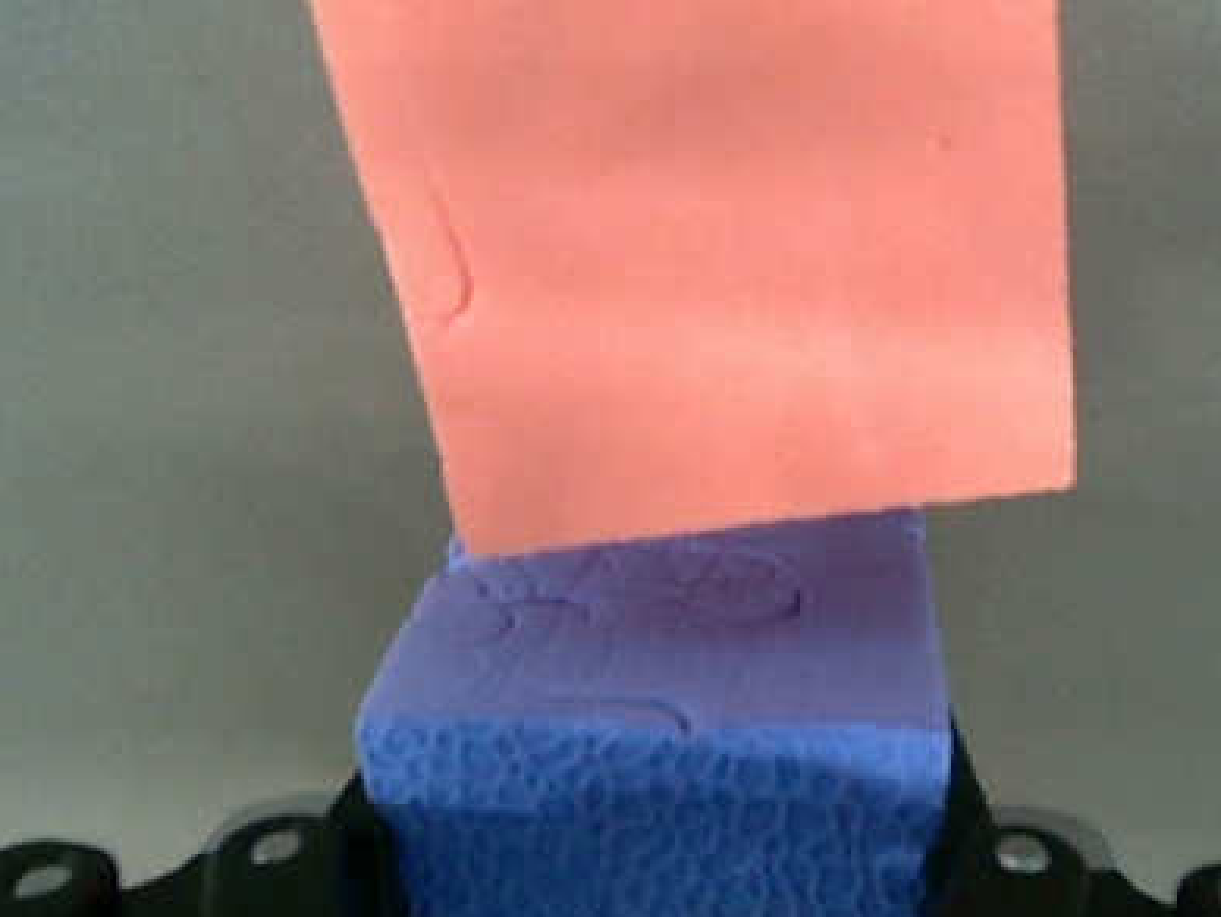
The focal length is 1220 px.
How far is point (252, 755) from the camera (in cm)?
20.0
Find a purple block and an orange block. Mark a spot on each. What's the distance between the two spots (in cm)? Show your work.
Purple block: at (657, 764), depth: about 11.6 cm
Orange block: at (698, 80), depth: about 9.7 cm
Difference across the image: about 6.2 cm
Depth difference = 11.6 - 9.7 = 1.9 cm
Straight-line distance = sqrt(difference across the image^2 + depth difference^2) = sqrt(6.2^2 + 1.9^2) = 6.5 cm
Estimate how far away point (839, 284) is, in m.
0.104
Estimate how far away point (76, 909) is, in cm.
10.3
